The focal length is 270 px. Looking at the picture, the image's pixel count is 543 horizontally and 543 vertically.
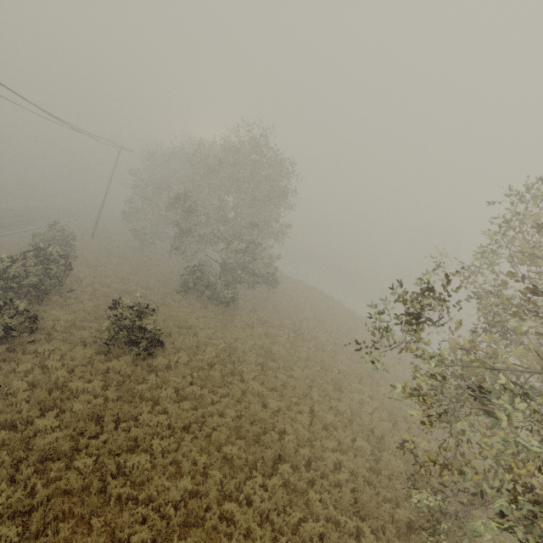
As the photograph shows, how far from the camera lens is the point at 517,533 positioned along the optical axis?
5148 mm

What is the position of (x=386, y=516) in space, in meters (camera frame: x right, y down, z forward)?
(3.67, 7.82, 8.67)

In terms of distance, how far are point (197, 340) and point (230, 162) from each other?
14.9 metres

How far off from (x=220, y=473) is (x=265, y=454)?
168 cm

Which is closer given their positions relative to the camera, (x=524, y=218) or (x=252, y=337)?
(x=524, y=218)

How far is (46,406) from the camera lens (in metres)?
9.32

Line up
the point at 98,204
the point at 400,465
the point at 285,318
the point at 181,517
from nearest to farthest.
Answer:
1. the point at 181,517
2. the point at 400,465
3. the point at 285,318
4. the point at 98,204

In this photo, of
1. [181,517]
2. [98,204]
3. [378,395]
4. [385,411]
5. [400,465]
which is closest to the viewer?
[181,517]

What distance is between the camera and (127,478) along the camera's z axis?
26.6 feet

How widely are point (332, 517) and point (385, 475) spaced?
330 cm

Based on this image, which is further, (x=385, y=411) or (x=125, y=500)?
(x=385, y=411)

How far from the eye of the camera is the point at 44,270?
16.1m

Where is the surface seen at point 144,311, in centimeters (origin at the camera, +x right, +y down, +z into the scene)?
(-639, 203, 1369)

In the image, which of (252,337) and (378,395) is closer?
(378,395)

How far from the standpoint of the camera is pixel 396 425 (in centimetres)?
1418

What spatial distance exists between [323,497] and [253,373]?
6.57m

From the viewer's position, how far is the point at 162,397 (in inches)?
438

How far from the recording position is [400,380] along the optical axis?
19.1 metres

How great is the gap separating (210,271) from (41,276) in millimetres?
10567
